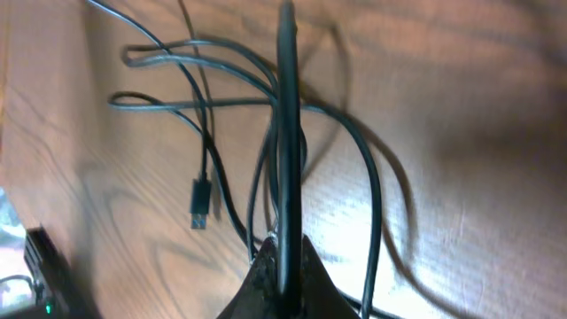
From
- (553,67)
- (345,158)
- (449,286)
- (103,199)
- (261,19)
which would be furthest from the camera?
(103,199)

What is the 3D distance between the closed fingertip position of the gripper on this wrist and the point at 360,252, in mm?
83

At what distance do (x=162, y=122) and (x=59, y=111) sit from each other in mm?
302

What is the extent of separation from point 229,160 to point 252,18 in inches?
4.22

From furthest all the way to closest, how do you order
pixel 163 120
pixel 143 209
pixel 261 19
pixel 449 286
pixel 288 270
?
pixel 143 209, pixel 163 120, pixel 261 19, pixel 449 286, pixel 288 270

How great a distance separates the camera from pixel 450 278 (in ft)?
0.446

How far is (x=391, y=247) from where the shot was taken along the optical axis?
0.152 metres

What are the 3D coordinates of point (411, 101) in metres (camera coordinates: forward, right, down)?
(0.145, 0.066, -0.029)

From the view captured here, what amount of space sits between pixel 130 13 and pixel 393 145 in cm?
31.8

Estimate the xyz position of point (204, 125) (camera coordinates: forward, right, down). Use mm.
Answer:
(242, -65, -28)

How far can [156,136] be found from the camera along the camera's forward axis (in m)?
0.287

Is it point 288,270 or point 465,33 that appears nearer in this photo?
point 288,270

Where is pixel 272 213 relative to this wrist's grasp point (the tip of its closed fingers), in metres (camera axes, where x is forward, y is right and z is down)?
(0.106, -0.006, 0.003)

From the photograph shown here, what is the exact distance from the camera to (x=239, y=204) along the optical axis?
0.219 meters

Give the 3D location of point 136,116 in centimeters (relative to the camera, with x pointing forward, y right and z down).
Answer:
(30.9, -15.5, -4.5)

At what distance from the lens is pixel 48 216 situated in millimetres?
500

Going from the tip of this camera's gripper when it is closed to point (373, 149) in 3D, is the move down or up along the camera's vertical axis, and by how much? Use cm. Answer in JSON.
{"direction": "up", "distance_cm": 4.0}

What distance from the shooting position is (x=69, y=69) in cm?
42.8

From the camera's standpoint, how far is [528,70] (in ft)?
0.387

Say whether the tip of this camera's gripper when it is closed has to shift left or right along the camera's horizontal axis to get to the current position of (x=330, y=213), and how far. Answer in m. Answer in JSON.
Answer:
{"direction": "right", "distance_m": 0.030}

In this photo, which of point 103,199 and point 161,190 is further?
point 103,199

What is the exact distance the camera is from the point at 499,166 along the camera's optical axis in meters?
0.124

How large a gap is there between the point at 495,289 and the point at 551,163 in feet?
0.192

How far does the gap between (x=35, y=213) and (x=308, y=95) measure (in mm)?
625

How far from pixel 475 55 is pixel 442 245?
0.294 feet

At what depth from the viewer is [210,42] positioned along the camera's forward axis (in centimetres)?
23.6

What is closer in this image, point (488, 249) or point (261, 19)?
point (488, 249)
